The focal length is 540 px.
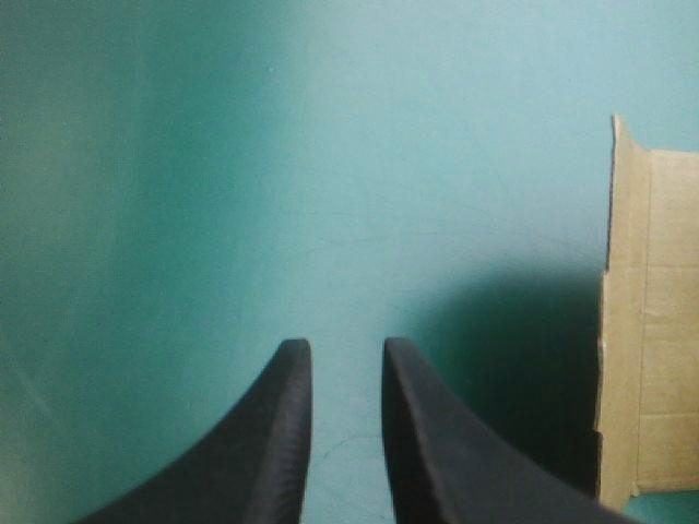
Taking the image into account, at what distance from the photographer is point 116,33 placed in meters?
0.329

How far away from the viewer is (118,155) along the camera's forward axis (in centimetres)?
29.6

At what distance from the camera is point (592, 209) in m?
0.351

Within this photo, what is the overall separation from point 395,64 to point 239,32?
4.15 inches

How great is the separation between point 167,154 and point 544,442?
0.827ft

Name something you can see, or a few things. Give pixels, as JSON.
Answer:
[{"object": "box", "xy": [651, 326]}]

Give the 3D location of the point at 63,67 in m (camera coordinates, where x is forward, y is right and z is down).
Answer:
(0.311, -0.160, -0.096)

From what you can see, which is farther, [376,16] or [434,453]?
[376,16]

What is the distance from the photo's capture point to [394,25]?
38.6 centimetres

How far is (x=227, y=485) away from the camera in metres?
0.066

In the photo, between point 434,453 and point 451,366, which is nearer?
point 434,453

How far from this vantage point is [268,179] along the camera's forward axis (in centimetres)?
31.0

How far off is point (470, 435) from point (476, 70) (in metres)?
0.346

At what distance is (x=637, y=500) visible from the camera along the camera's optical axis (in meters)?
0.269

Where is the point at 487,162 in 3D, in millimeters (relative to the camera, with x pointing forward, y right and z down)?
(350, 92, -47)

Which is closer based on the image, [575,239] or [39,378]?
[39,378]

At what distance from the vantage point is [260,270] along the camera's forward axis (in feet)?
0.936

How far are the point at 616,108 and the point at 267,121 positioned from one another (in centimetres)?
25.6
